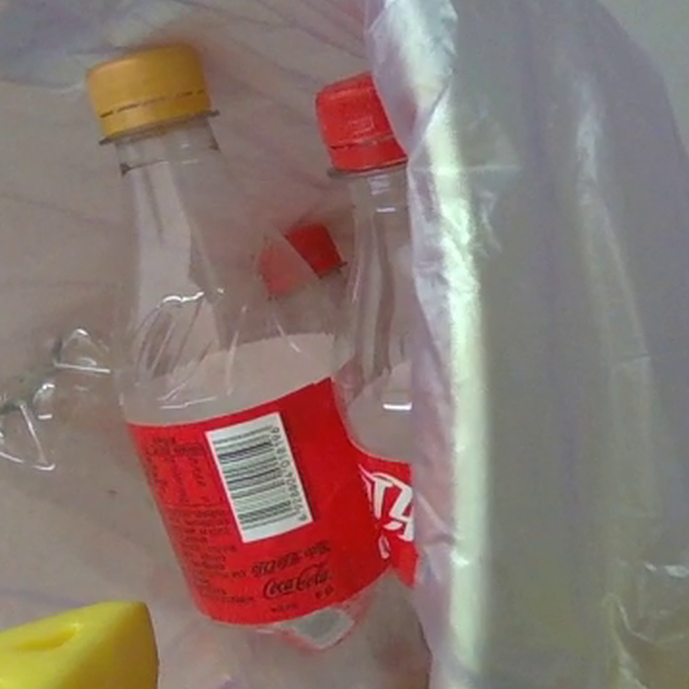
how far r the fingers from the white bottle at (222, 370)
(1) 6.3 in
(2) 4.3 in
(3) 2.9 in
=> (2)
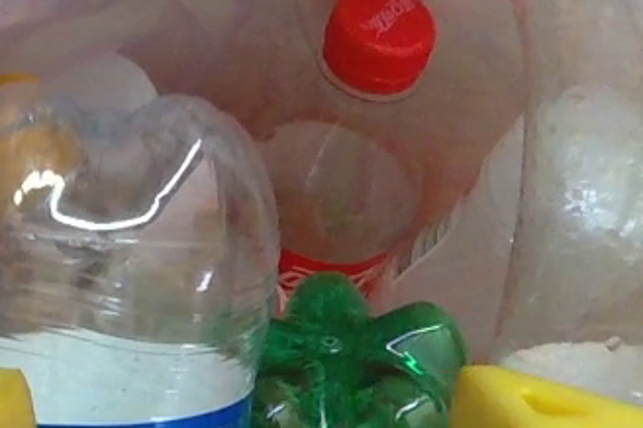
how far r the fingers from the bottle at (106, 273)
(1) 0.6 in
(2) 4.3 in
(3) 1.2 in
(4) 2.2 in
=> (3)
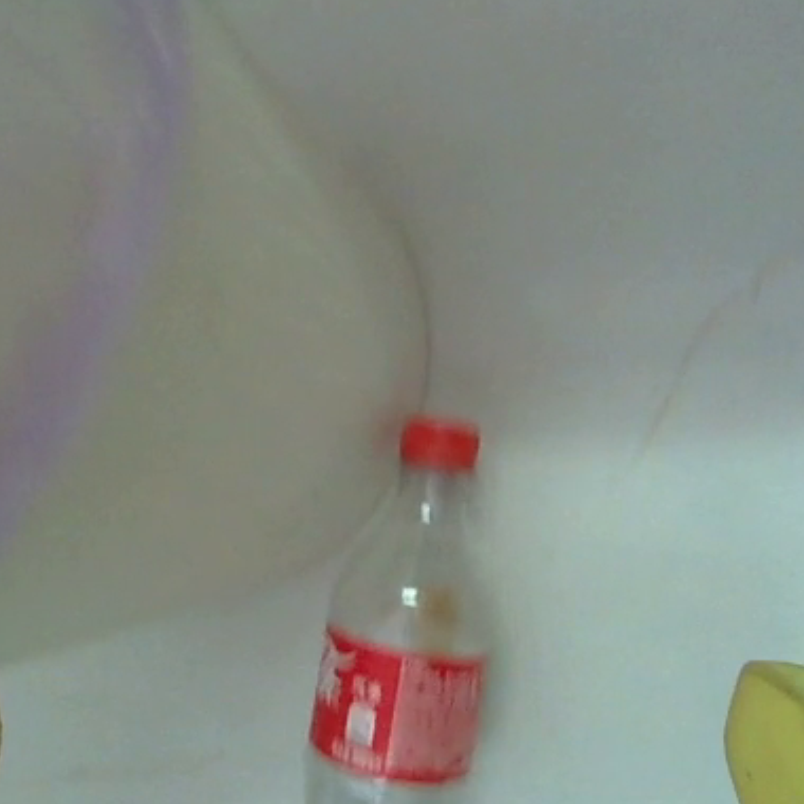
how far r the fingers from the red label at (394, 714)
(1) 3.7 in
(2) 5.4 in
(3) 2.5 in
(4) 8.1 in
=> (4)
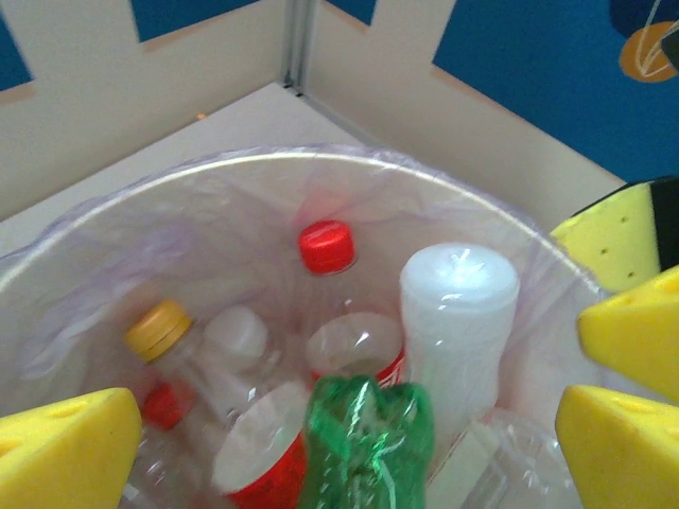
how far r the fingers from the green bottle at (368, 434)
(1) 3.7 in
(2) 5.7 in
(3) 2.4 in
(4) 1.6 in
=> (1)
